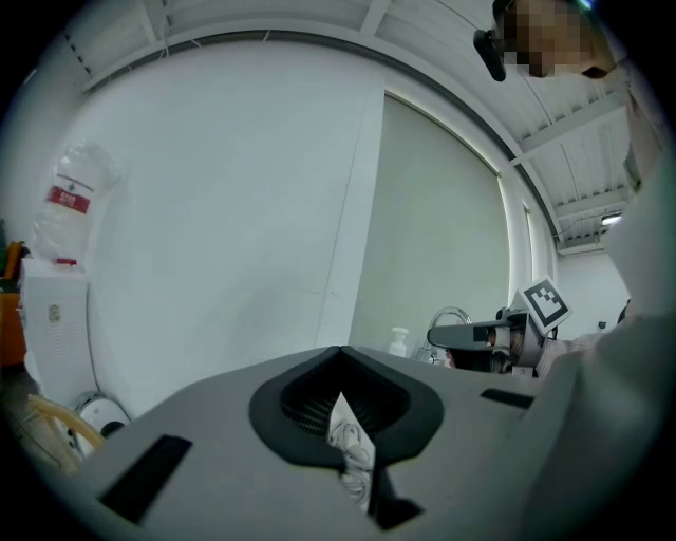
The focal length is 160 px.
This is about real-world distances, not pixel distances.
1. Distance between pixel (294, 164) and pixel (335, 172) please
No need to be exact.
0.14 m
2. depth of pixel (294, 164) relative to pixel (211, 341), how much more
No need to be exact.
0.10 m
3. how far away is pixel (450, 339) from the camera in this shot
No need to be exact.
0.15 m
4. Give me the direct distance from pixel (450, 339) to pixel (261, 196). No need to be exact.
0.54 m
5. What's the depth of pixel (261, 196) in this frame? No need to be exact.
0.43 m
